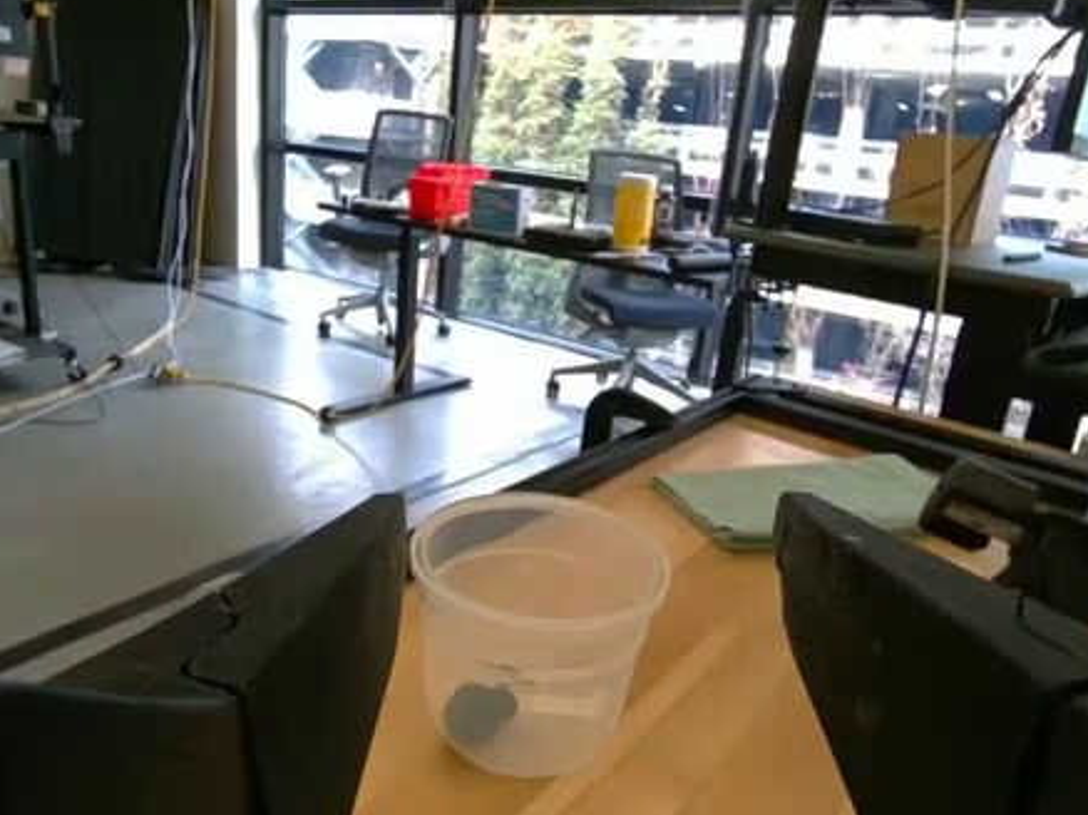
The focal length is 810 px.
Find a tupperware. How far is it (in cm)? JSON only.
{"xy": [535, 624], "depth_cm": 28.6}
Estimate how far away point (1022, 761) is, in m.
0.060
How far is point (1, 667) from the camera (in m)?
1.540
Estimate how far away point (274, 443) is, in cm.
269.4
